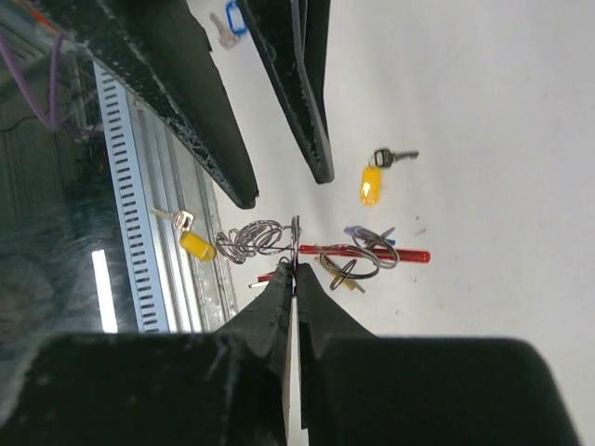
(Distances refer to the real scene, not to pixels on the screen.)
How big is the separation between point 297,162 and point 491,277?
10.40 inches

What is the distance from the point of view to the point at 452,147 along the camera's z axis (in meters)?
0.427

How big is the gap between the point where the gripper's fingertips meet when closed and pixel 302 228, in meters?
0.286

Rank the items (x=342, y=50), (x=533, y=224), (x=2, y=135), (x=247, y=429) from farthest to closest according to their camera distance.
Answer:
1. (x=2, y=135)
2. (x=342, y=50)
3. (x=533, y=224)
4. (x=247, y=429)

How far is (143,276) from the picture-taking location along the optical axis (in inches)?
17.68

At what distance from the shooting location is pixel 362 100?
17.26 inches

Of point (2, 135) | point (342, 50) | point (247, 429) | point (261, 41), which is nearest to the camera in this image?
point (247, 429)

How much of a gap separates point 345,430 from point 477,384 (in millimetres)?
12

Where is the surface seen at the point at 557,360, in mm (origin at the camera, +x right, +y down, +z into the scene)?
(292, 152, 404)

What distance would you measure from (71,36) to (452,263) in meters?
0.419

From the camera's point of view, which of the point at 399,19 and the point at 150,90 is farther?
the point at 399,19

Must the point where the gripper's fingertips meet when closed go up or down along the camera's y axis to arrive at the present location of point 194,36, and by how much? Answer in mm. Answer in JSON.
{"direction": "up", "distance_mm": 76}

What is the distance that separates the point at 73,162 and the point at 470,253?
52.8cm

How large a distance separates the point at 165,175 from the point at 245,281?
168mm

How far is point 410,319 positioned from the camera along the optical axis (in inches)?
16.52

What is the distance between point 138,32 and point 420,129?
401 millimetres

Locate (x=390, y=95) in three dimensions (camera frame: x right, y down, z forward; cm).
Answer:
(11.1, -15.8, 43.6)

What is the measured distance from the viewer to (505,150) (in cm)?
42.2

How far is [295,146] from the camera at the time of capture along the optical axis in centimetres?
44.1

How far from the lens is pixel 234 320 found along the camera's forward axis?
8.5 centimetres

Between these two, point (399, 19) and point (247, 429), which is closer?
point (247, 429)

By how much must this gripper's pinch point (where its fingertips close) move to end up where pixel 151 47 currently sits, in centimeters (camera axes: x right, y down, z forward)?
(-3.3, -5.9, -6.5)

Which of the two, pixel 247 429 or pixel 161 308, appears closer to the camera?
pixel 247 429

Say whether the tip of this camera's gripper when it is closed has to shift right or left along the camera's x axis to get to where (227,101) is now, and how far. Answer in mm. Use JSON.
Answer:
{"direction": "left", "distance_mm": 23}

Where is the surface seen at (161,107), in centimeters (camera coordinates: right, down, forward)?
(-3.6, -3.1, 9.4)

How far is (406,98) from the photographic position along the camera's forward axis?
1.425 ft

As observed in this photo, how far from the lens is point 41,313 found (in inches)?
17.99
